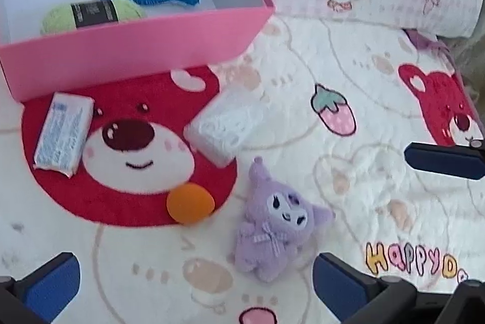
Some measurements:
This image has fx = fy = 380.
Looking at the picture, what's the actual width of the orange ball at (190, 202)?
4.4 cm
What's the depth to the yarn ball at (61, 19)?
33.7 cm
